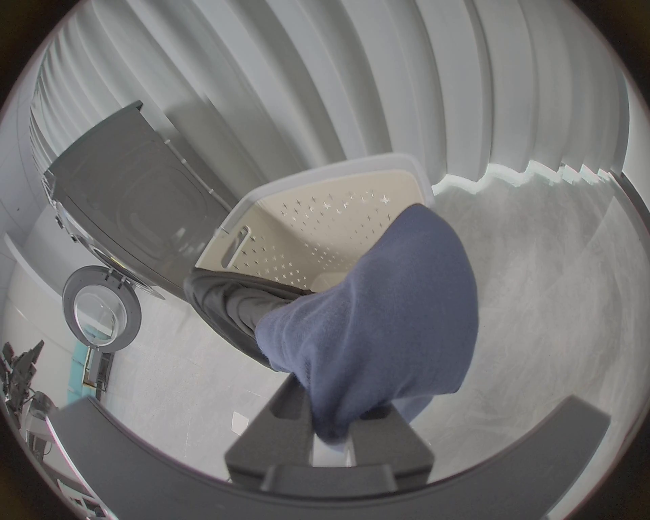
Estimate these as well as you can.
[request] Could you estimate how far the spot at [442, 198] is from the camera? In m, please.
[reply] roughly 0.587 meters
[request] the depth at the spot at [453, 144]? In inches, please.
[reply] roughly 19.3 inches
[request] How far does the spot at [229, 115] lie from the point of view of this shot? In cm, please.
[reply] roughly 46.8 centimeters
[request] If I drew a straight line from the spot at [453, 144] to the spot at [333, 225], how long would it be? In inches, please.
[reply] roughly 23.2 inches
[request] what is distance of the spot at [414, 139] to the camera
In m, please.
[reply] roughly 0.498 meters
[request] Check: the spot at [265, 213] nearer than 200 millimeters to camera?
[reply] nope
